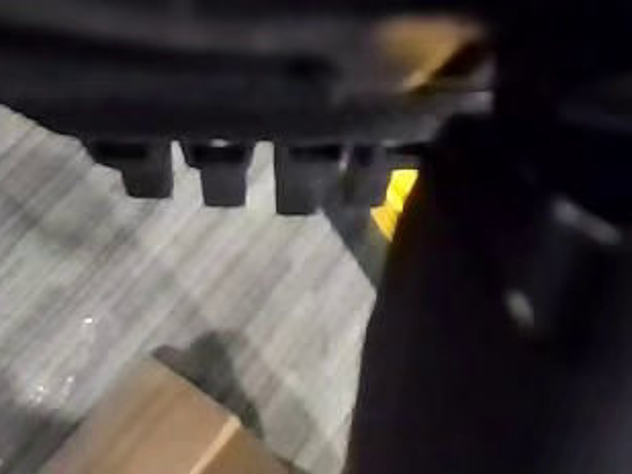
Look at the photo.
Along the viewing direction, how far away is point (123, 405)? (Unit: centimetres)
60.9 centimetres

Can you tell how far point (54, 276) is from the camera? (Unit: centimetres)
60.6 centimetres

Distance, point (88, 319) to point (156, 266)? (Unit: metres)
0.093 metres

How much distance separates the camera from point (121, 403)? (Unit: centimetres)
61.1 centimetres

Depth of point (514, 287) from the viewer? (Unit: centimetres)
4.7 centimetres

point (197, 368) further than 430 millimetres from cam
yes

